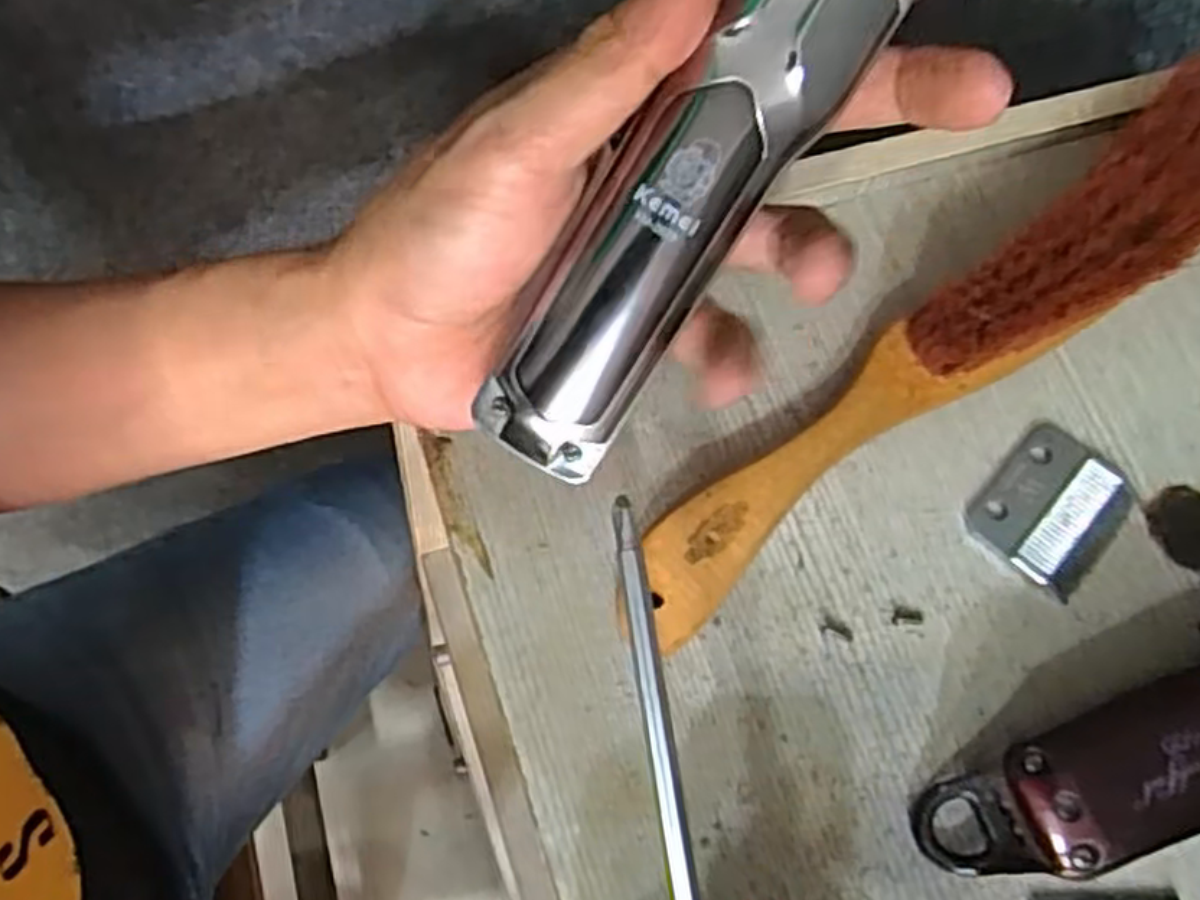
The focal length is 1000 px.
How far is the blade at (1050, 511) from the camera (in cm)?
30.4
